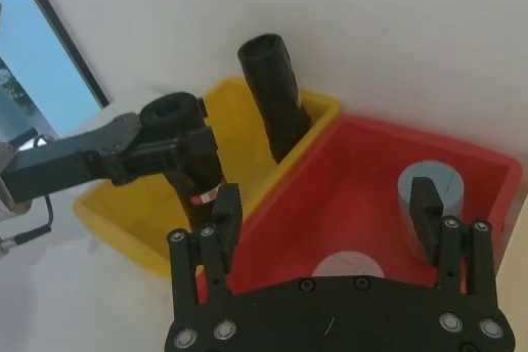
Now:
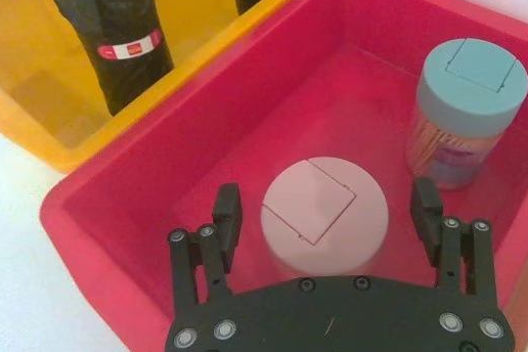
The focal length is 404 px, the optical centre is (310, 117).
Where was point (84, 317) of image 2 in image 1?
out of view
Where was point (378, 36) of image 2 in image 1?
[372, 161]
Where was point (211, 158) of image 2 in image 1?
[270, 264]
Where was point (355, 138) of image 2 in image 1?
[368, 236]
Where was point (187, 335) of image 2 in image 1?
on the gripper
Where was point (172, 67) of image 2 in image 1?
hidden
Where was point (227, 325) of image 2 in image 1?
on the gripper
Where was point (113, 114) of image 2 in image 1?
hidden
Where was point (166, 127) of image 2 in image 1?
[243, 245]
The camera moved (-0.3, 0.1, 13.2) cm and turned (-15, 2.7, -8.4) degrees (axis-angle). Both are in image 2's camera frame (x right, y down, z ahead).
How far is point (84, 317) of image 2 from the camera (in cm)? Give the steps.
Same point in image 1: out of view, so can't triangulate
Estimated depth: about 22.0 cm
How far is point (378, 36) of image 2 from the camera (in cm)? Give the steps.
Same point in image 1: (372, 161)
Lens distortion: small
With the camera's turn undone = (372, 161) rotated by (15, -2.7, 8.4) degrees = (353, 62)
Disparity in y = 62 - 36 = 26 px
Pixels from centre = 62 - 117 = -55 px
Depth = (focal length * move down - pixels from centre * move ahead) / disparity = (404 * 0.1 - (-55) * 13.2) / 26 = (40.4 - (-726)) / 26 = 766.4 / 26 = 29.5 cm
